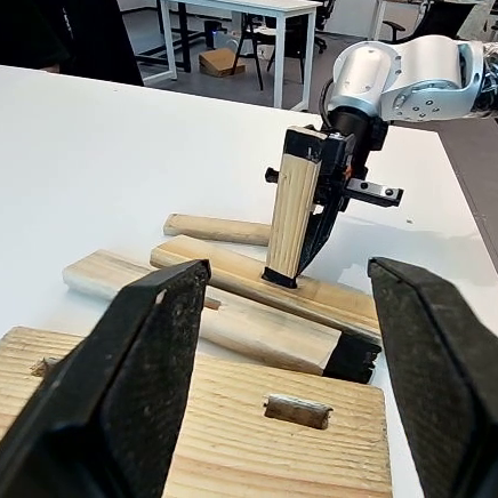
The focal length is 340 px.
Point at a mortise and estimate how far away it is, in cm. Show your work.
Location: (282, 407)
Edges: (264, 403), (328, 418)
Span in pixels = sqrt((328 - 264)**2 + (418 - 403)**2) = 66 px
Real span ~ 3.8 cm
Depth = focal length * real span / span in pixels = 340 * 3.8 / 66 = 19.6 cm
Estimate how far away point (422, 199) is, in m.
0.451
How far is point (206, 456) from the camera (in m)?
0.178
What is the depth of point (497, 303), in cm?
31.6
